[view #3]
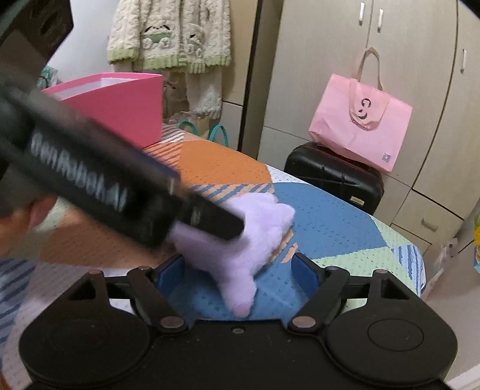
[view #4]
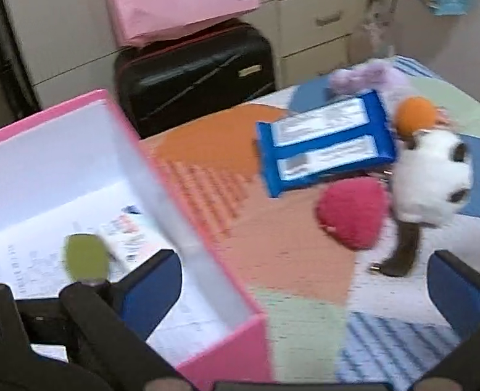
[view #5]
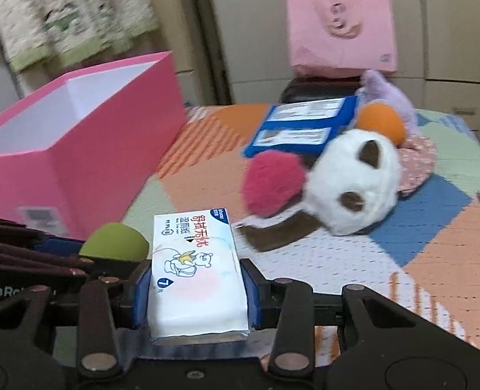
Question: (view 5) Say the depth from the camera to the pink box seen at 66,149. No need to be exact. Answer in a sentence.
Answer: The pink box seen at 66,149 is at a depth of 0.23 m.

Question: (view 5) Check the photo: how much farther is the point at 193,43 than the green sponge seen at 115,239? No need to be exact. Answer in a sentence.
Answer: The front-to-back separation from the green sponge seen at 115,239 back to the point at 193,43 is 1.02 m.

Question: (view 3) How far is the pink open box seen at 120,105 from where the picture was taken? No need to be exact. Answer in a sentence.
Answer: The camera is separated from the pink open box seen at 120,105 by 0.24 m.

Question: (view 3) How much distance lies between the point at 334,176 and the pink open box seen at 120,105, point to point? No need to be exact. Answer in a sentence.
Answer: The straight-line distance between the point at 334,176 and the pink open box seen at 120,105 is 0.63 m.

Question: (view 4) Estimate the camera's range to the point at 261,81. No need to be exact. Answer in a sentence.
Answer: The estimated depth of the point at 261,81 from the camera is 1.04 m.

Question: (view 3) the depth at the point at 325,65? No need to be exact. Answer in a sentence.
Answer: The point at 325,65 has a depth from the camera of 0.67 m.

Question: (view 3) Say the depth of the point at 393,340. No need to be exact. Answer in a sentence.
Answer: From the look of it, the point at 393,340 is 0.04 m from the camera.

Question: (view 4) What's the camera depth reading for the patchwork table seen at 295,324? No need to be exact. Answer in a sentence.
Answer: Along the camera's viewing axis, the patchwork table seen at 295,324 is 0.34 m out.

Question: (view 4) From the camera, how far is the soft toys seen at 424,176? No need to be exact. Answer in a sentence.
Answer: In camera coordinates, the soft toys seen at 424,176 have a depth of 0.36 m.

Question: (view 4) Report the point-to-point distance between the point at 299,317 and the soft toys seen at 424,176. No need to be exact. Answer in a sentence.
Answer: The straight-line distance between the point at 299,317 and the soft toys seen at 424,176 is 0.16 m.

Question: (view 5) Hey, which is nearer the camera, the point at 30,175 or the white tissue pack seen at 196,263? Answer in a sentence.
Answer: The point at 30,175 and the white tissue pack seen at 196,263 differ in depth, and the closer of them is the white tissue pack seen at 196,263.

